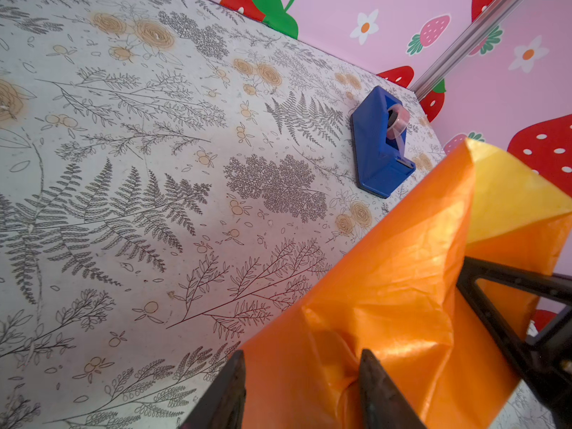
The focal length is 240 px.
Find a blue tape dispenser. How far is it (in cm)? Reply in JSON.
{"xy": [381, 117], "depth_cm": 35.7}
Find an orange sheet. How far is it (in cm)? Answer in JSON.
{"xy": [388, 304], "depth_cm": 9.3}
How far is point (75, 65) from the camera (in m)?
0.22
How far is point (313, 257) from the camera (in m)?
0.27
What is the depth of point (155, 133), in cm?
23.5
